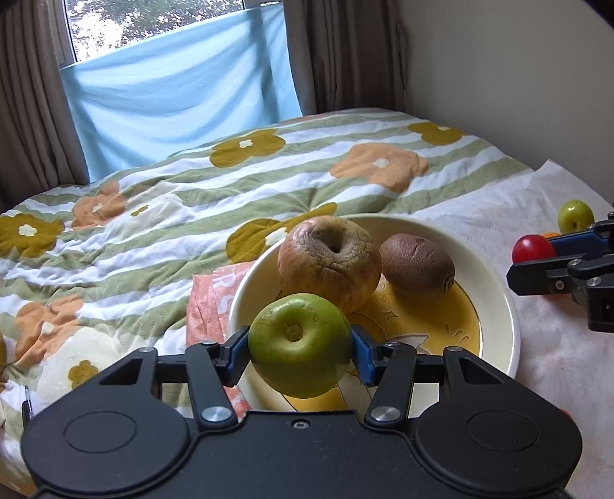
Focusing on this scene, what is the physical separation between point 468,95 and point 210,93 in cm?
117.4

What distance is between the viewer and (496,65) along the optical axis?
2.211ft

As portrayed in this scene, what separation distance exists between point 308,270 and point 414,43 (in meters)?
1.441

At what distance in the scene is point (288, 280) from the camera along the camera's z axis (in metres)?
0.176

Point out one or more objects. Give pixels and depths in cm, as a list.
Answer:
- wrinkled brown apple [330,266]: 16.8 cm
- kiwi [416,266]: 19.2 cm
- green apple [301,343]: 11.7 cm

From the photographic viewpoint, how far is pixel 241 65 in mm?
1114

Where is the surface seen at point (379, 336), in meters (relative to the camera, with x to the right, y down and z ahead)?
(0.055, 0.050, 0.193)

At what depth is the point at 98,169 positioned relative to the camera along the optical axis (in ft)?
3.674

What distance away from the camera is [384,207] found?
0.626 metres

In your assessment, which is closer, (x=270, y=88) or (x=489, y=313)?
(x=489, y=313)

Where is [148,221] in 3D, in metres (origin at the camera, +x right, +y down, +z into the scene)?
(-0.422, -0.125, 0.704)

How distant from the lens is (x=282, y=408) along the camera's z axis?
0.151 metres

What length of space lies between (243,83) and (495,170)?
1.176m

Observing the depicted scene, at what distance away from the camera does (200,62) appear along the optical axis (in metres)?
1.026

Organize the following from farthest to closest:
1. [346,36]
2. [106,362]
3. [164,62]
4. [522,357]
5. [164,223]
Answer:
[346,36]
[164,62]
[164,223]
[106,362]
[522,357]

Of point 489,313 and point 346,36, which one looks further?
point 346,36

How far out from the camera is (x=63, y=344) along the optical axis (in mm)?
416

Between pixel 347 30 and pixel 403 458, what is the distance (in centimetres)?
152.2
